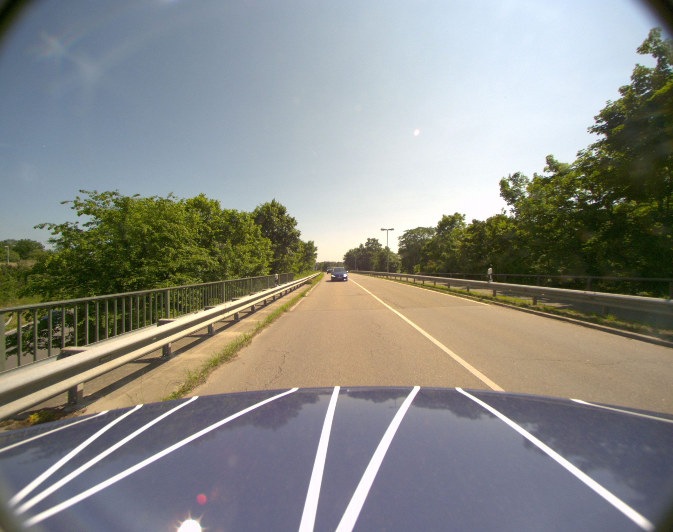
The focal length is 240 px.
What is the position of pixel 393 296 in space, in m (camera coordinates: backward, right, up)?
(-13.66, 3.21, -1.60)

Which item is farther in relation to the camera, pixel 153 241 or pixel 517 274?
pixel 517 274

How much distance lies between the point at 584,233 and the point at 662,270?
2.59 metres

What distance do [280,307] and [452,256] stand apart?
2042cm

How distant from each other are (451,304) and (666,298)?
21.9ft

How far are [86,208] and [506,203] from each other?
24.6m

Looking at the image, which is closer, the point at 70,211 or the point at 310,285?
the point at 70,211

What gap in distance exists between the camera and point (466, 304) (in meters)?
10.3

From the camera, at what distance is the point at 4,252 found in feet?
119

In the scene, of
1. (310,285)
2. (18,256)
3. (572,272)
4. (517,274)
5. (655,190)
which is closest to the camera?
(655,190)

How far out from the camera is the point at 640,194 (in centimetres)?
846

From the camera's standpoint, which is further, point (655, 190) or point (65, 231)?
point (65, 231)

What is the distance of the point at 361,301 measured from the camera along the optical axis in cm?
1222

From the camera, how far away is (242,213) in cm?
1592

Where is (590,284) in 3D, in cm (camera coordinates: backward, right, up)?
(-997, 1067, -65)

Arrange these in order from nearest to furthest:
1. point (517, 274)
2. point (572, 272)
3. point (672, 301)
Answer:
point (672, 301) → point (572, 272) → point (517, 274)

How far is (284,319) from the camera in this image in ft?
25.1

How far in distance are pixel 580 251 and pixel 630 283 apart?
2.40 metres

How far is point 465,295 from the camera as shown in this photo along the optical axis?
12.8 metres

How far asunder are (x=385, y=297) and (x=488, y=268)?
36.0 ft

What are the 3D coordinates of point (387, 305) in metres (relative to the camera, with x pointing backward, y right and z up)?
(-10.53, 2.23, -1.66)

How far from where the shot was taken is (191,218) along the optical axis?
12918mm

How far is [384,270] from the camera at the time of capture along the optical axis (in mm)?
52361
